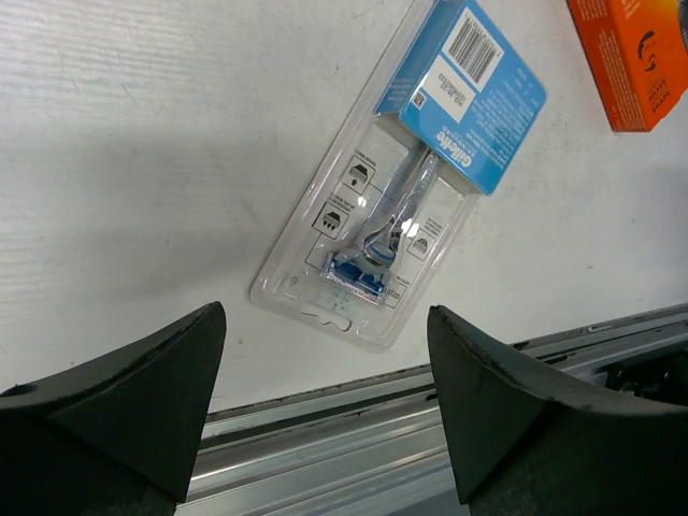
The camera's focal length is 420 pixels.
| distance, fingertips to the orange pack at (634, 40) | 263mm |
